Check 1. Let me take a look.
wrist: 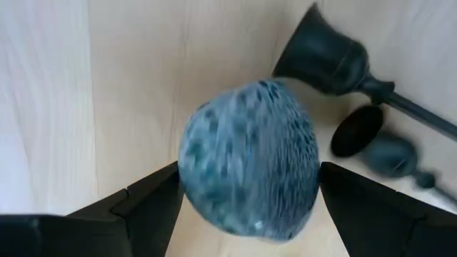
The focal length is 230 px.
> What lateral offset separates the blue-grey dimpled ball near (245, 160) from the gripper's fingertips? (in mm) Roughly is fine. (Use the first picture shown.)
5 to the left
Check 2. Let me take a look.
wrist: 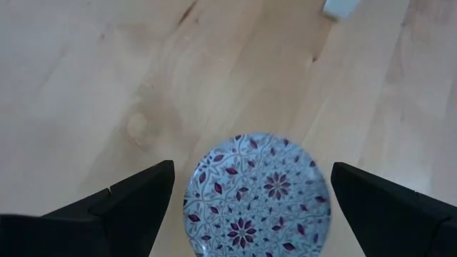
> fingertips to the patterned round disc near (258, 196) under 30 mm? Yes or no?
yes
